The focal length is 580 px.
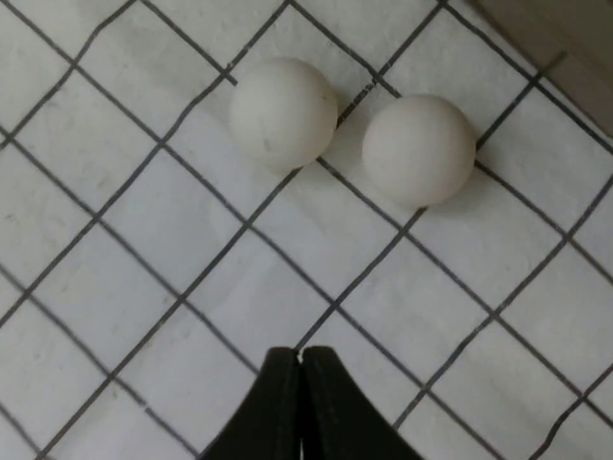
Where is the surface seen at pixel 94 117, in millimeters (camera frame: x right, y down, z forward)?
(-96, -51, 257)

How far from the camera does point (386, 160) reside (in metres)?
0.247

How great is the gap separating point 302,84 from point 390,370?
0.417ft

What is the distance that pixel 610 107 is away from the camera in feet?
0.830

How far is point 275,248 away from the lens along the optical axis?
0.827 ft

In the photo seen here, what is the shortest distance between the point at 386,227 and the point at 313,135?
5.3 centimetres

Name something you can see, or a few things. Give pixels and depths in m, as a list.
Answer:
- box (610,64): 0.187 m

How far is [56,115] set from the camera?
25.6 centimetres

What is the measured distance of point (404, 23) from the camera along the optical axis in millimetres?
277

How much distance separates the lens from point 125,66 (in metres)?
0.262

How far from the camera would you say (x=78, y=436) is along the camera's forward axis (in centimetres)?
25.1

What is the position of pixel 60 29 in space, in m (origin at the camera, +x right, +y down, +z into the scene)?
(-0.114, -0.093, 0.264)

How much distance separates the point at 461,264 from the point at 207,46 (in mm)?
152

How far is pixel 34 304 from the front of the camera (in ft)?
0.829

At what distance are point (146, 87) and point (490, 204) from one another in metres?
0.164
